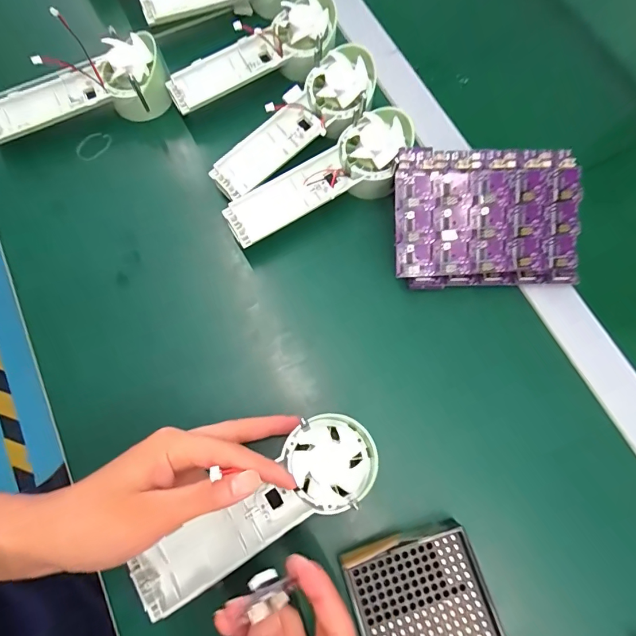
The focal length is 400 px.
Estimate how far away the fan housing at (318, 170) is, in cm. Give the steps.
Edge pixels: (238, 243), (414, 128)
True size: about 18.6 cm
Apparent size = sqrt((414 - 238)^2 + (243 - 128)^2) = 210 px
Depth = focal length * true size / apparent size = 400 * 18.6 / 210 = 35.4 cm
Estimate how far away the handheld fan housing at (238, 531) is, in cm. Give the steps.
Edge pixels: (129, 576), (372, 439)
True size: about 19.2 cm
Apparent size = sqrt((372 - 129)^2 + (576 - 439)^2) = 279 px
Depth = focal length * true size / apparent size = 400 * 19.2 / 279 = 27.5 cm
